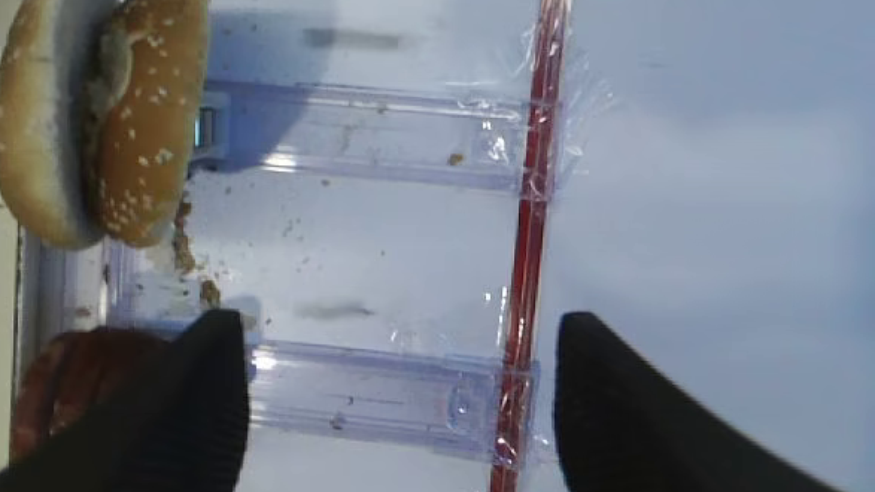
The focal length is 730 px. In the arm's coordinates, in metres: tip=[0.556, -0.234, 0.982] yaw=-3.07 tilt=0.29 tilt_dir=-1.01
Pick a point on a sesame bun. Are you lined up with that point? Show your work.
Sesame bun: at (48, 55)
Where the gripper would land: (458, 200)
Offset right in the picture ≈ -0.103 m
Offset up in the picture ≈ 0.052 m
Picture right, in the arm's axes = (cos(yaw), sin(yaw)) = (cos(-3.07), sin(-3.07)) = (-0.997, -0.072)
Picture up, in the arm's axes = (-sin(yaw), cos(yaw)) = (0.072, -0.997)
Move = offset right × picture right + offset up × picture up = -0.103 × (-0.997, -0.072) + 0.052 × (0.072, -0.997) = (0.106, -0.044) m
Target = tip + move = (0.556, -0.234) + (0.106, -0.044) = (0.662, -0.278) m
Distance to move = √(0.106² + (-0.044)²) = 0.115 m
Lined up (within 0.02 m)? 0.115 ≥ 0.02, so no
